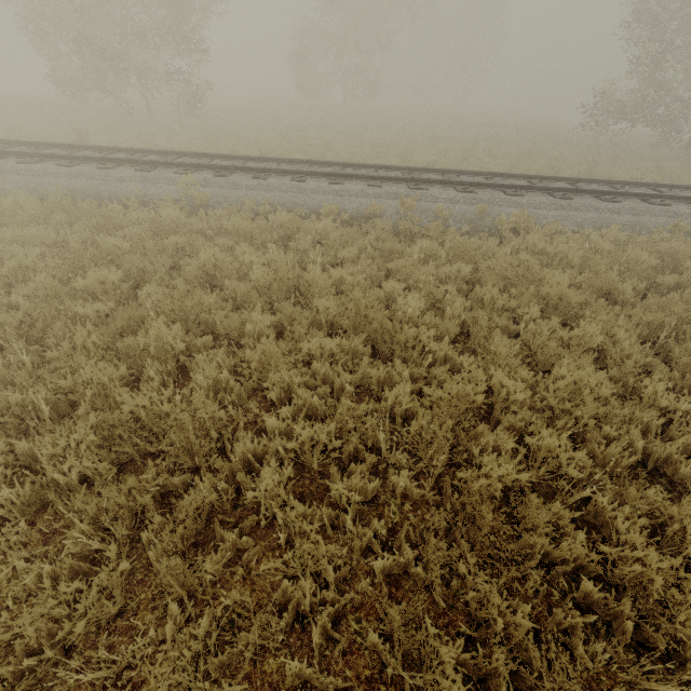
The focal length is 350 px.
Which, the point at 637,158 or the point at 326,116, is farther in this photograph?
the point at 326,116

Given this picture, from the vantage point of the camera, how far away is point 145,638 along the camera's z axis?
2275mm

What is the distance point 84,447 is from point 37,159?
37.1 ft

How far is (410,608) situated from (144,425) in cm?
299

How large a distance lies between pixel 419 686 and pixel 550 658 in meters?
0.86

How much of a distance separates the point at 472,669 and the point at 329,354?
3.20m

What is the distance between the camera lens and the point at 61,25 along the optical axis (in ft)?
55.9

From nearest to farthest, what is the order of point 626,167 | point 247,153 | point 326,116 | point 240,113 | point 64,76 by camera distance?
point 247,153 < point 626,167 < point 64,76 < point 240,113 < point 326,116

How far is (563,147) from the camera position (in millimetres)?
19312

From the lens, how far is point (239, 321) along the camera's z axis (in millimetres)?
4824

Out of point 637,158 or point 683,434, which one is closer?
point 683,434

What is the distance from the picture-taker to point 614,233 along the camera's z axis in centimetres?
792

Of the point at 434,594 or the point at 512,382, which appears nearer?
the point at 434,594

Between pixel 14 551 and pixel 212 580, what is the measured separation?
5.29 feet

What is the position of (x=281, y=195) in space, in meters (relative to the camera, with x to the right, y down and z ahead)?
(-1.68, -3.92, 9.05)

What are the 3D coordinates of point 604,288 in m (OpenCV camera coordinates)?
(4.43, -0.97, 5.92)

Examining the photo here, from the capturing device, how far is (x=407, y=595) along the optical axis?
8.75ft

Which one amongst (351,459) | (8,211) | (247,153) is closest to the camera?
(351,459)

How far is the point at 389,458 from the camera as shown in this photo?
3527mm

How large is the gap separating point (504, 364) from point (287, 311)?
295cm

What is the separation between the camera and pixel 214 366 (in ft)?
12.6
